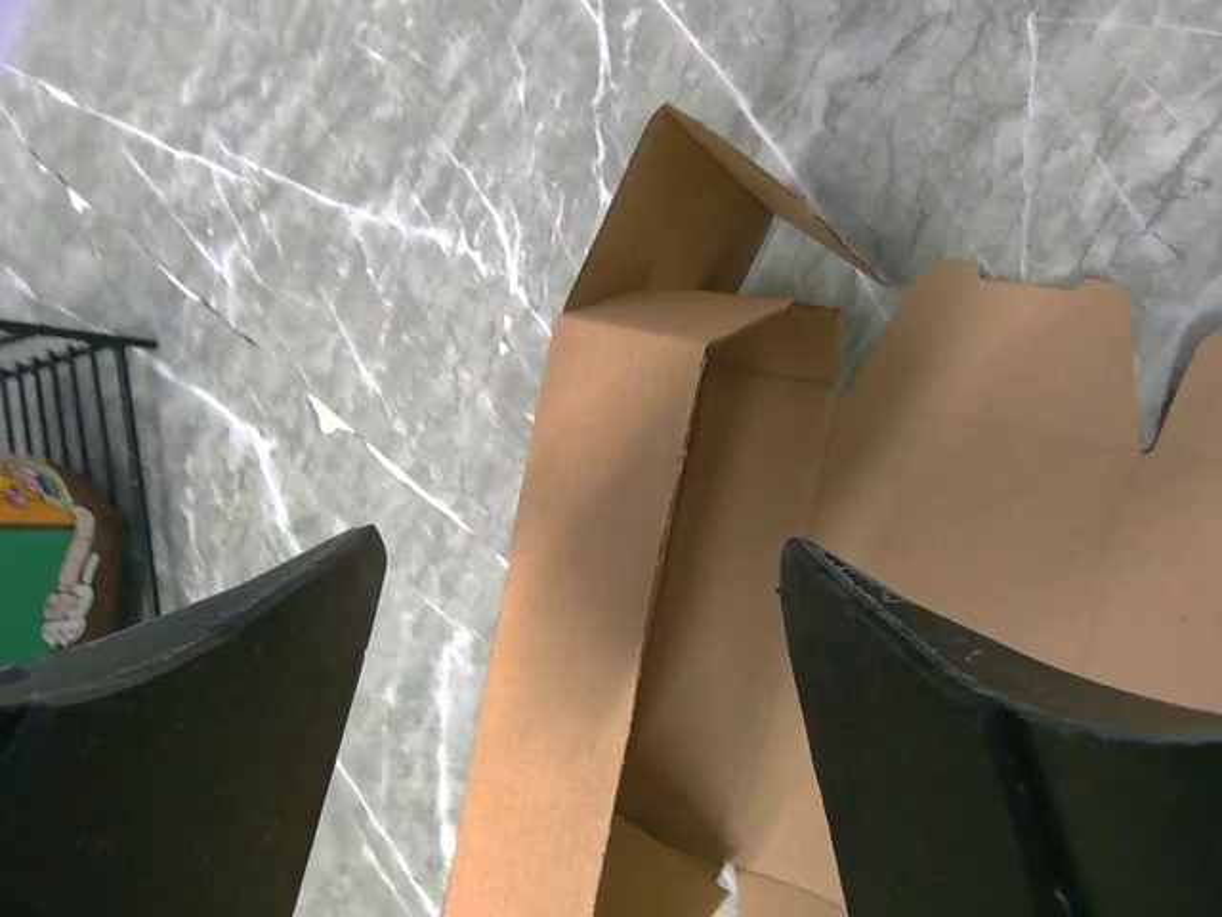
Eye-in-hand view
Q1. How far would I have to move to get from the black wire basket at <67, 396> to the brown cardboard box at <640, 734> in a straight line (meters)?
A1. approximately 0.327 metres

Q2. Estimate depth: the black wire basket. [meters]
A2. approximately 0.371 metres

